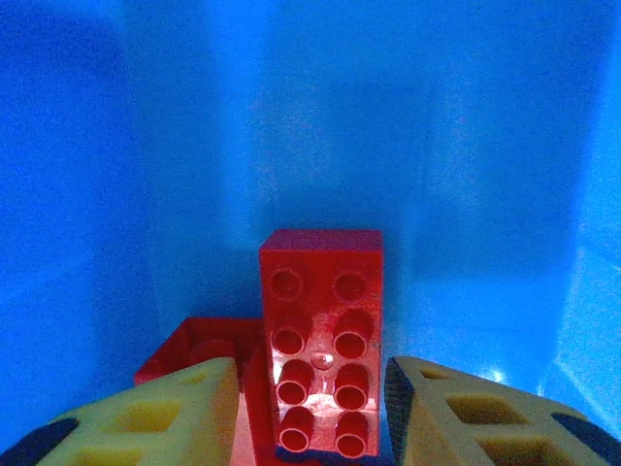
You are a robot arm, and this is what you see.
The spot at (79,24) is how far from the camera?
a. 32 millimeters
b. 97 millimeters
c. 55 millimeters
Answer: b
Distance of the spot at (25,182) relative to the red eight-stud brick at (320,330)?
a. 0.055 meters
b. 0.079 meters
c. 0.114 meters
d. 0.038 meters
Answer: b
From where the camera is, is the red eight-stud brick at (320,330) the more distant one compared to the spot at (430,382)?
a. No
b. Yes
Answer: b
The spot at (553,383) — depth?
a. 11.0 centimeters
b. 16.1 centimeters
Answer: a
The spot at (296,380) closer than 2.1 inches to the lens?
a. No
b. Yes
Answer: a
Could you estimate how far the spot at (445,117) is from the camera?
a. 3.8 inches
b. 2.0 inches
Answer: a
